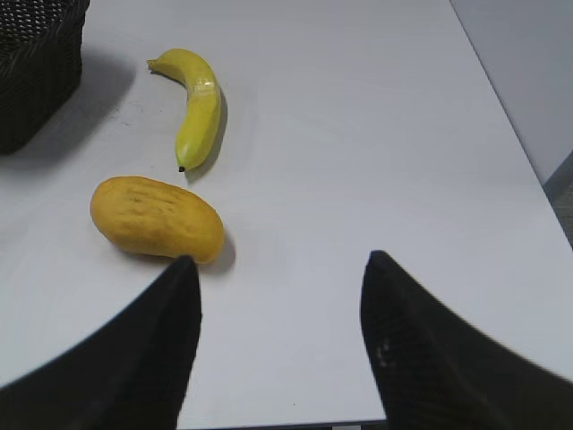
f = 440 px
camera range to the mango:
33.2 centimetres.
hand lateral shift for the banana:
7.7 centimetres to the left.
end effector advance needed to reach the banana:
33.4 centimetres.
